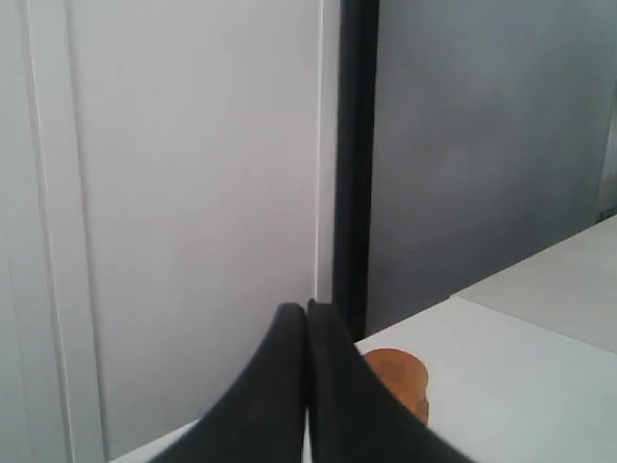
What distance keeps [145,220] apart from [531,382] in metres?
0.718

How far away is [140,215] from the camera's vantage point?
994mm

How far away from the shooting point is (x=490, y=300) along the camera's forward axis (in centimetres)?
94.8

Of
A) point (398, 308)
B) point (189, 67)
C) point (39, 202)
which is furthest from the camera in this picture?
point (398, 308)

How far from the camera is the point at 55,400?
3.257 feet

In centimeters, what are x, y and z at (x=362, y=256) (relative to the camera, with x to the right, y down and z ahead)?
(14.0, 6.3, 134.5)

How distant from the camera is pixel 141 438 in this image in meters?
1.134

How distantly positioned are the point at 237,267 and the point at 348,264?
338 mm

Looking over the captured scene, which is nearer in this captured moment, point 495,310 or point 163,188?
point 495,310

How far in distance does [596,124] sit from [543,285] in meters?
1.323

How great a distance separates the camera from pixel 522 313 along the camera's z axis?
2.944 feet

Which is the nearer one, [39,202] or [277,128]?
[39,202]

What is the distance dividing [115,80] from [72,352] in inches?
20.34

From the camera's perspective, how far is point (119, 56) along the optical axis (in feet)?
2.953

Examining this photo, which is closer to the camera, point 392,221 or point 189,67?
point 189,67

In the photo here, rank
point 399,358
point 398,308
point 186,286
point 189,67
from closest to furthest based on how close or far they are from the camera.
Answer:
point 399,358
point 189,67
point 186,286
point 398,308

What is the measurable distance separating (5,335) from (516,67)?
58.94 inches

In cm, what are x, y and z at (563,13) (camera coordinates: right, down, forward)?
(82.0, -70.4, 164.8)

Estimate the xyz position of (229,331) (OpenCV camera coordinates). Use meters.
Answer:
(-0.182, 0.229, 1.197)

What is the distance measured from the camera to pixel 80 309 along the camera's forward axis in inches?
38.31

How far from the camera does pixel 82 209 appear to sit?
3.038 feet

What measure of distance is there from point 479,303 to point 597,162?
5.032 feet

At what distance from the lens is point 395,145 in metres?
1.312
